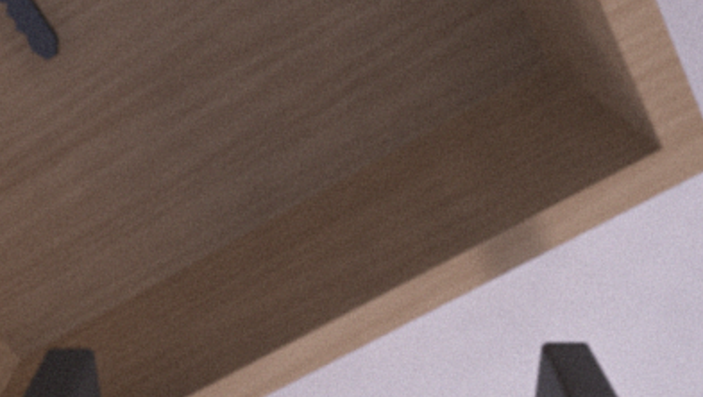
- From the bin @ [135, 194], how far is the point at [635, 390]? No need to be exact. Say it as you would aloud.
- Fourteen centimetres
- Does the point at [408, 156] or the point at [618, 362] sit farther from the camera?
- The point at [618, 362]
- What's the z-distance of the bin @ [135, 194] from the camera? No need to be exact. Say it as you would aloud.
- Seventeen centimetres
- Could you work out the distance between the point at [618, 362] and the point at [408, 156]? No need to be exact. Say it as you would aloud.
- Eight centimetres
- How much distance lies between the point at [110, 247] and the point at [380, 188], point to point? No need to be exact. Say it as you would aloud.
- Six centimetres
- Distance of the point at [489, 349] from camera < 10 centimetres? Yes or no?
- No
